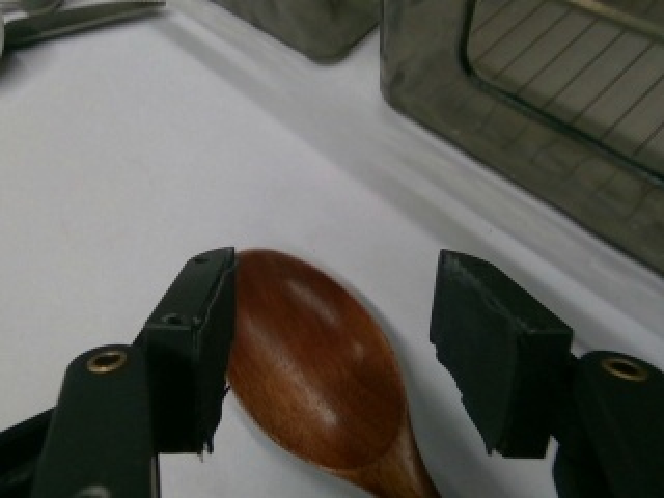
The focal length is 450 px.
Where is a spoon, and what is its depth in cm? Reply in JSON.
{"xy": [314, 374], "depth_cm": 10.8}
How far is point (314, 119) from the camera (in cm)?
17.1
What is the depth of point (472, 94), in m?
0.128
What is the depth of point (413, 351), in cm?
11.5
